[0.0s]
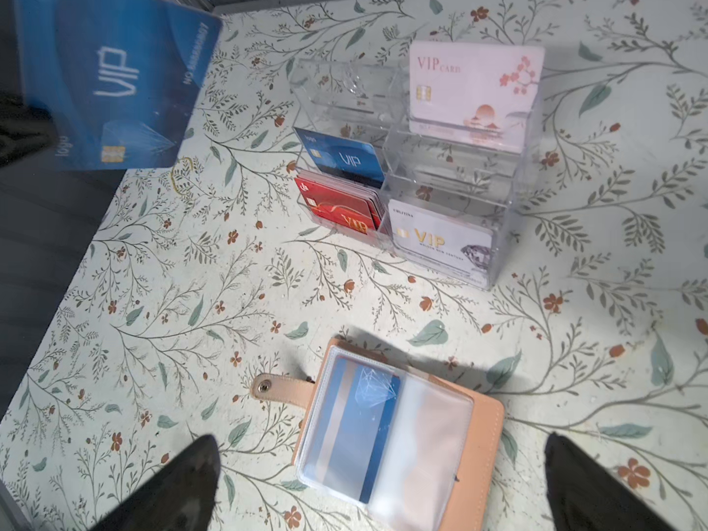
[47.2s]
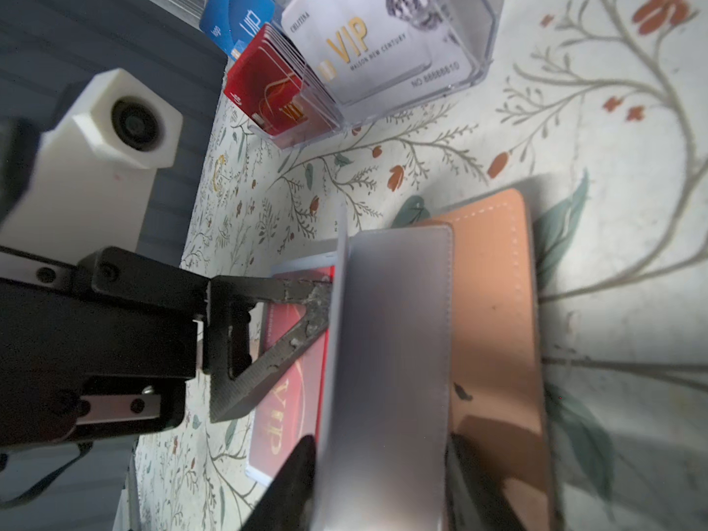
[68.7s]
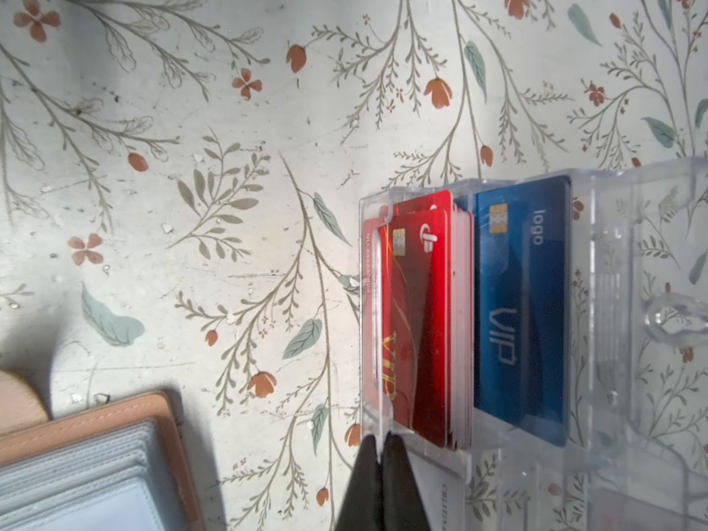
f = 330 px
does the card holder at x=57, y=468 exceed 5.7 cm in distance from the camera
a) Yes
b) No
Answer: a
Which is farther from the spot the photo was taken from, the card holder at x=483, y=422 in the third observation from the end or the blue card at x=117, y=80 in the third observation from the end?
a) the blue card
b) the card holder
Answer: b
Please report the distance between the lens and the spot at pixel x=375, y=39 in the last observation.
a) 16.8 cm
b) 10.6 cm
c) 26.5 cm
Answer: a
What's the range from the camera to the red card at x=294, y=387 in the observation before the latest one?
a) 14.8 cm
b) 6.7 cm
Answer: a
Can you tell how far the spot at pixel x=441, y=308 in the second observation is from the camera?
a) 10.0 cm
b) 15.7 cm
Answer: a
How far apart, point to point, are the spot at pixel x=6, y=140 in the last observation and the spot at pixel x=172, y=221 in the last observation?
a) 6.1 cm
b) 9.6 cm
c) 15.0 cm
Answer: a
